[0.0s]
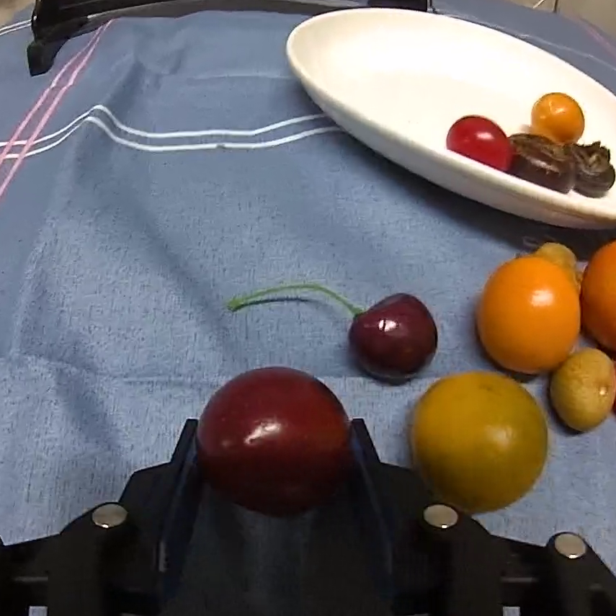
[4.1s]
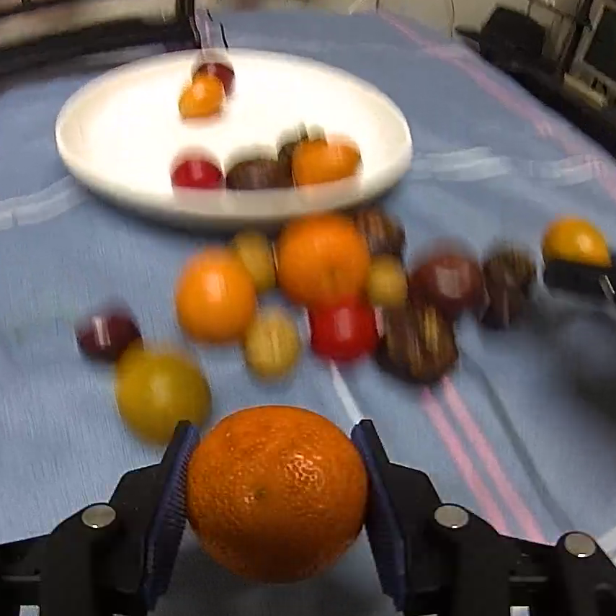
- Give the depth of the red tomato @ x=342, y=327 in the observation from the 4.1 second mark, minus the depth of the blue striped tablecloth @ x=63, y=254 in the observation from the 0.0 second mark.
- 3.9 cm
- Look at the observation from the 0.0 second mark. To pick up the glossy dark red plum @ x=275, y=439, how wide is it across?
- 3.5 cm
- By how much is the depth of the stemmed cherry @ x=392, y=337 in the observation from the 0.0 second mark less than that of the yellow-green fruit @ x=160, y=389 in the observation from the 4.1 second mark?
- 2.8 cm
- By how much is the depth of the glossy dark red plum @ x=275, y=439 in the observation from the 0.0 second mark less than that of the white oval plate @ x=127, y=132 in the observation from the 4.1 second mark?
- 21.2 cm
